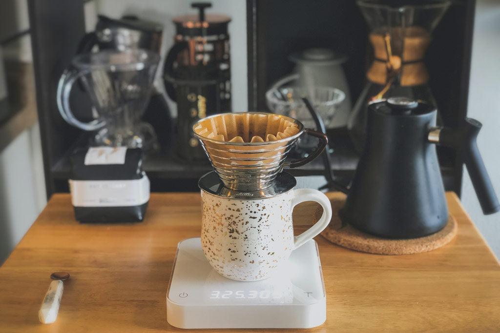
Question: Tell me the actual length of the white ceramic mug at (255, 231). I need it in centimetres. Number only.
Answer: 13.6

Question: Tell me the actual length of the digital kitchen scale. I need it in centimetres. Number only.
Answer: 16.2

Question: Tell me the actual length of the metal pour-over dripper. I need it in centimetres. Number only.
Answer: 12.4

